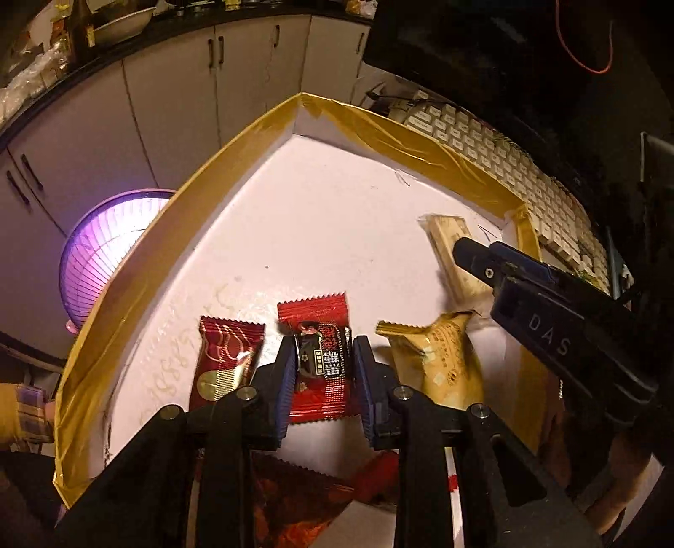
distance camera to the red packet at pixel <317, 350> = 5 inches
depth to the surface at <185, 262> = 5 inches
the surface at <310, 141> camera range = 8 inches
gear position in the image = Not in this picture
